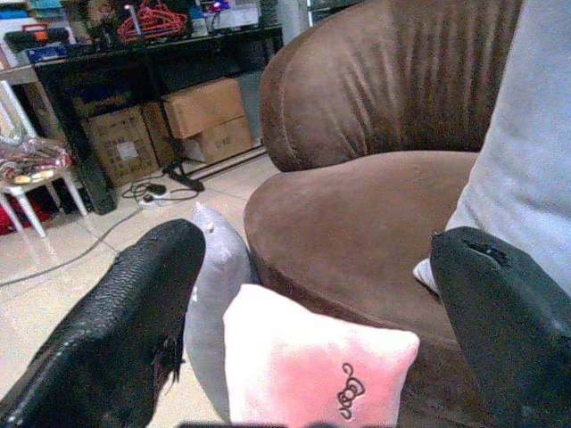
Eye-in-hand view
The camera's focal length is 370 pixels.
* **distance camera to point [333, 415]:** 402 millimetres
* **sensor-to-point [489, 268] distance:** 75 millimetres
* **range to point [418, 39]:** 779 millimetres
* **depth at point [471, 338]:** 85 millimetres
